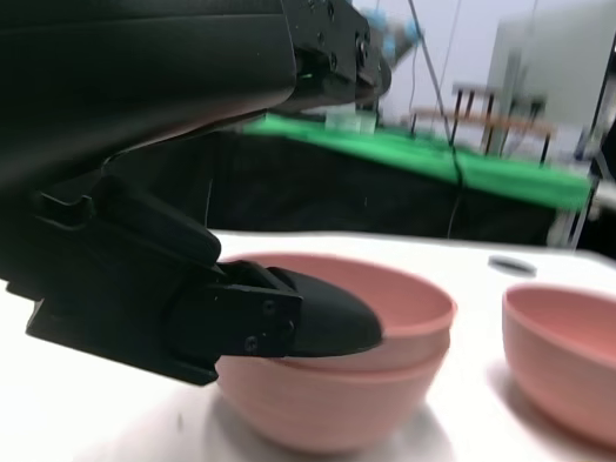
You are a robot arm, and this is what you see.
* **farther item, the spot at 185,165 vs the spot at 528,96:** the spot at 528,96
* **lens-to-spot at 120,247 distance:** 9.7 centimetres
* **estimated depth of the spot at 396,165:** 90.3 centimetres
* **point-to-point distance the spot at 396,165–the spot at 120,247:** 84.3 centimetres
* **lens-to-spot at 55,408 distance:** 21.0 centimetres
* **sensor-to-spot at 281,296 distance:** 12.0 centimetres
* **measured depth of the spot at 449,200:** 95.6 centimetres
